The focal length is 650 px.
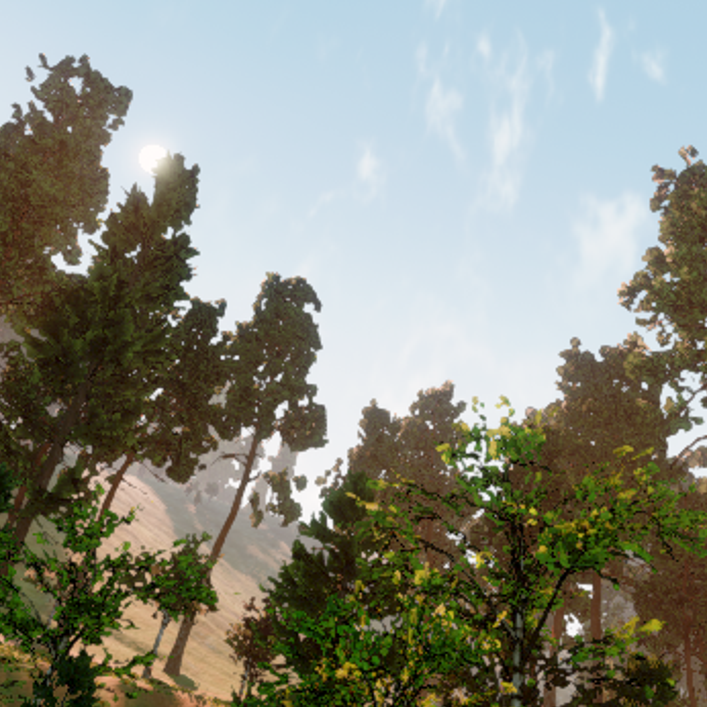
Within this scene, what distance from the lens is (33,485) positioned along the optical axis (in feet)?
116

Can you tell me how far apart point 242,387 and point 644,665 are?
30.5 metres

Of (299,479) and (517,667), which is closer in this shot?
(517,667)

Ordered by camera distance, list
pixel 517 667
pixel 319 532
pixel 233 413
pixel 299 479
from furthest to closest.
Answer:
pixel 299 479
pixel 233 413
pixel 319 532
pixel 517 667

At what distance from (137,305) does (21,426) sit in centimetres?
1013

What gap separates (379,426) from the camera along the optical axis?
57.0 metres

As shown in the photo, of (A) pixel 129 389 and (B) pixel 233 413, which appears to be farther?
(B) pixel 233 413

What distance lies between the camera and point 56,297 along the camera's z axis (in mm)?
39006

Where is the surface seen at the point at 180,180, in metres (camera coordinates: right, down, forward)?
(-12.83, -13.10, 49.04)

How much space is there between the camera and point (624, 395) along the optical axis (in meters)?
58.7

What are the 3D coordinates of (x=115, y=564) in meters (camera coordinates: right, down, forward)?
(-6.62, 5.84, 19.04)

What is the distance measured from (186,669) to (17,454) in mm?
21410

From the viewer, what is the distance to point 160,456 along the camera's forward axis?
4323 cm

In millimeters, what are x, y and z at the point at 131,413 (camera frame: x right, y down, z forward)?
(-12769, 3334, 38885)

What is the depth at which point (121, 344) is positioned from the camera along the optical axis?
4020 centimetres

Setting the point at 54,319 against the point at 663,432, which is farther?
the point at 663,432

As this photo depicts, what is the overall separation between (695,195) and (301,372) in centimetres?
3939

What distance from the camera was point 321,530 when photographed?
30170 millimetres

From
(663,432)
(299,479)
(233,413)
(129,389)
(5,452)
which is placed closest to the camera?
(5,452)

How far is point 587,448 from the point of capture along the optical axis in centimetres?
5427

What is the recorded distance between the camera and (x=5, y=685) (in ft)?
94.4

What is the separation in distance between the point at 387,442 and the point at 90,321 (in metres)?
26.0

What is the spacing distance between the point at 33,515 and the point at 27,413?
6.38 m
